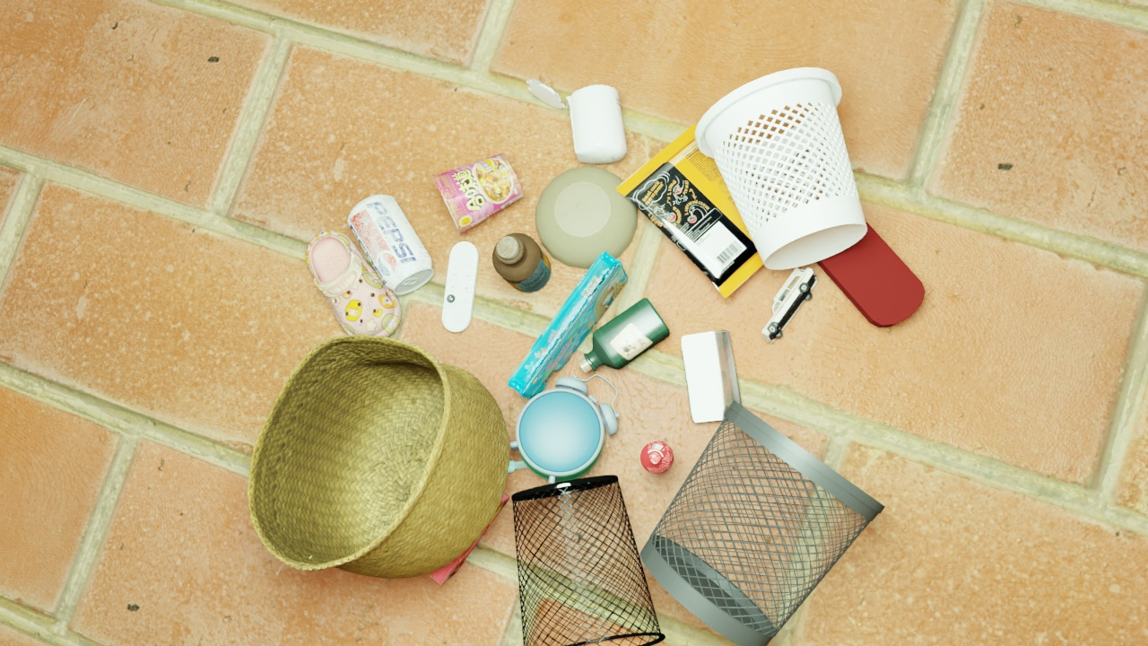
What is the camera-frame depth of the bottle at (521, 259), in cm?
113.8
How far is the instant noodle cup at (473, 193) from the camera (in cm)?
119.9
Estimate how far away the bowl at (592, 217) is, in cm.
118.8
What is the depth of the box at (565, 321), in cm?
114.7
